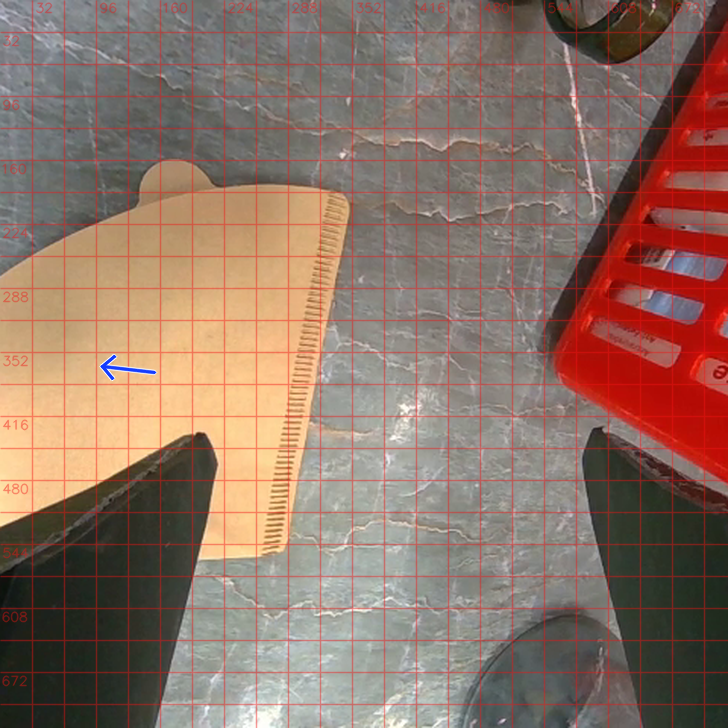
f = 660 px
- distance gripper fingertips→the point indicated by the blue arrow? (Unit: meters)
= 0.082
